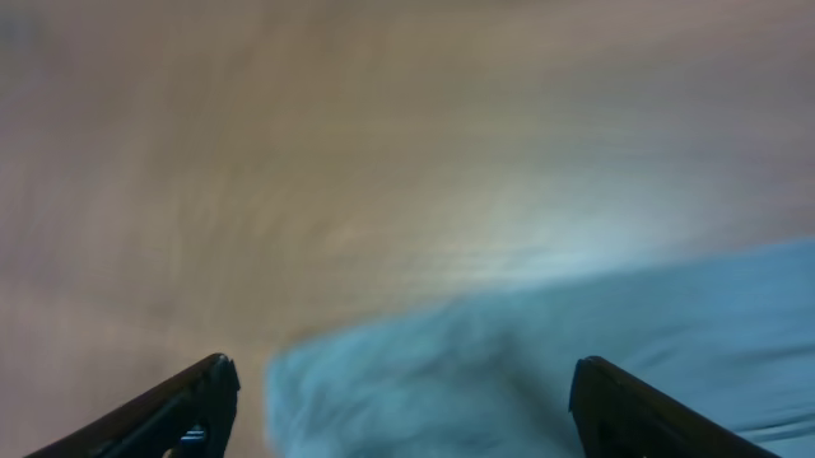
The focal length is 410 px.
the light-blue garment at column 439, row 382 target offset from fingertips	Right by 3 centimeters, down by 16 centimeters, forward by 16 centimeters
